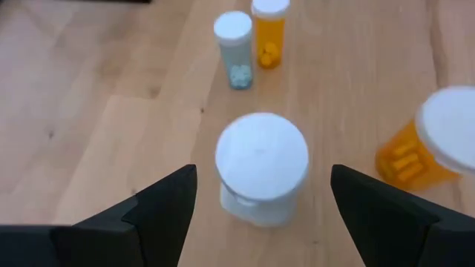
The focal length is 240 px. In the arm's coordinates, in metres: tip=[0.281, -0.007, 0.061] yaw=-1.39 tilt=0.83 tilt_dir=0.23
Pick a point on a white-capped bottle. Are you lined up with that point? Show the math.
White-capped bottle: at (261, 167)
Spot straight below the gripper: (261, 178)
Error right in the image ≈ 0.000 m
Error up in the image ≈ -0.001 m
Image right, in the arm's axes = (cos(yaw), sin(yaw)) = (cos(-1.39), sin(-1.39)) = (0.180, -0.984)
Image up, in the arm's axes = (-sin(yaw), cos(yaw)) = (0.984, 0.180)
Move = error right × image right + error up × image up = 0.000 × (0.180, -0.984) + (-0.001) × (0.984, 0.180) = (-0.001, 0.000) m
Target = tip + move = (0.281, -0.007) + (-0.001, 0.000) = (0.280, -0.007) m
Length of the move = √((-0.001)² + 0.000²) = 0.001 m
Lined up (within 0.02 m)? 0.001 < 0.02, so yes
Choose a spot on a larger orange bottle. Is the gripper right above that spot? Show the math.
Larger orange bottle: at (423, 151)
Spot straight below the gripper: (261, 178)
Error right in the image ≈ 0.084 m
Error up in the image ≈ 0.015 m
Image right, in the arm's axes = (cos(yaw), sin(yaw)) = (cos(-1.39), sin(-1.39)) = (0.180, -0.984)
Image up, in the arm's axes = (-sin(yaw), cos(yaw)) = (0.984, 0.180)
Move = error right × image right + error up × image up = 0.084 × (0.180, -0.984) + 0.015 × (0.984, 0.180) = (0.030, -0.080) m
Target = tip + move = (0.281, -0.007) + (0.030, -0.080) = (0.311, -0.087) m
Length of the move = √(0.030² + (-0.080)²) = 0.085 m
Lined up (within 0.02 m)? 0.085 ≥ 0.02, so no
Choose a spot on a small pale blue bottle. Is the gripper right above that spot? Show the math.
Small pale blue bottle: at (234, 48)
Spot straight below the gripper: (261, 178)
Error right in the image ≈ -0.014 m
Error up in the image ≈ 0.094 m
Image right, in the arm's axes = (cos(yaw), sin(yaw)) = (cos(-1.39), sin(-1.39)) = (0.180, -0.984)
Image up, in the arm's axes = (-sin(yaw), cos(yaw)) = (0.984, 0.180)
Move = error right × image right + error up × image up = -0.014 × (0.180, -0.984) + 0.094 × (0.984, 0.180) = (0.090, 0.031) m
Target = tip + move = (0.281, -0.007) + (0.090, 0.031) = (0.371, 0.024) m
Length of the move = √(0.090² + 0.031²) = 0.095 m
Lined up (within 0.02 m)? 0.095 ≥ 0.02, so no
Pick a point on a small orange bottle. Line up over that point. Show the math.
Small orange bottle: at (270, 30)
Spot straight below the gripper: (261, 178)
Error right in the image ≈ 0.012 m
Error up in the image ≈ 0.117 m
Image right, in the arm's axes = (cos(yaw), sin(yaw)) = (cos(-1.39), sin(-1.39)) = (0.180, -0.984)
Image up, in the arm's axes = (-sin(yaw), cos(yaw)) = (0.984, 0.180)
Move = error right × image right + error up × image up = 0.012 × (0.180, -0.984) + 0.117 × (0.984, 0.180) = (0.117, 0.009) m
Target = tip + move = (0.281, -0.007) + (0.117, 0.009) = (0.398, 0.002) m
Length of the move = √(0.117² + 0.009²) = 0.117 m
Lined up before the move (within 0.02 m)? 0.117 ≥ 0.02, so no
